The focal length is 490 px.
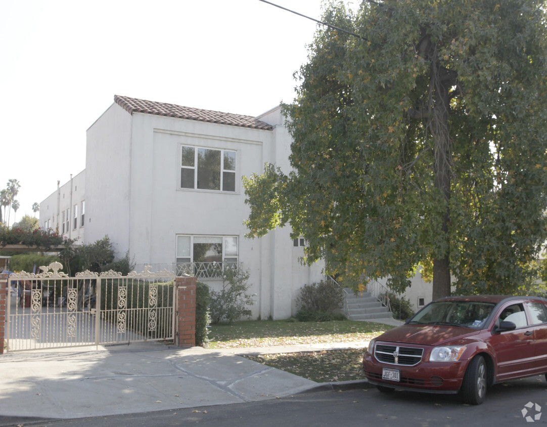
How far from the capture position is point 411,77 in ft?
30.6

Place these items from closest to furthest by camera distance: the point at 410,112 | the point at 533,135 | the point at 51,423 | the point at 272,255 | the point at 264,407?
the point at 51,423 → the point at 264,407 → the point at 533,135 → the point at 410,112 → the point at 272,255

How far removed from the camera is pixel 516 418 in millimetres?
6199

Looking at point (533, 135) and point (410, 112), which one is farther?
point (410, 112)

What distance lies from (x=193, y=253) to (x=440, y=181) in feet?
30.1

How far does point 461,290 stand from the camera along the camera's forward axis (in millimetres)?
9781

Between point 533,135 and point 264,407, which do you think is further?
point 533,135

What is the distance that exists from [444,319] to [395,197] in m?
2.55

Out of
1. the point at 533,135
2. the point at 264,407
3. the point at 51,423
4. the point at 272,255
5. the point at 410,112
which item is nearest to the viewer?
the point at 51,423

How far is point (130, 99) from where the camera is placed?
57.3 feet

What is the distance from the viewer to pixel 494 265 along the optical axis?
927 centimetres

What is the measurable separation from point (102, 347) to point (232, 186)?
27.9 ft

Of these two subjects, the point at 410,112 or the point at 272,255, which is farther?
the point at 272,255

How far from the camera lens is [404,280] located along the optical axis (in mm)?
9398

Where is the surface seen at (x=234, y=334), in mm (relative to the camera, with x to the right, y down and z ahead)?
(-1105, 3401, 13891)

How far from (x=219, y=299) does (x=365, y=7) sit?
31.5 ft

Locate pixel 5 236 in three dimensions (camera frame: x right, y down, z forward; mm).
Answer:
(-10246, 879, 18812)

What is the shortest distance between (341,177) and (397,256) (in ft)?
6.59

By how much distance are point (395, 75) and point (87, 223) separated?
17277 mm

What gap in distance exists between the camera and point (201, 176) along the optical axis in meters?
17.1

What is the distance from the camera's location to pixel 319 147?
34.7ft

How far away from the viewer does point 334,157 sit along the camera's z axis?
10.4 metres

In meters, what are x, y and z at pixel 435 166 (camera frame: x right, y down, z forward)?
(3.40, -0.99, 10.38)
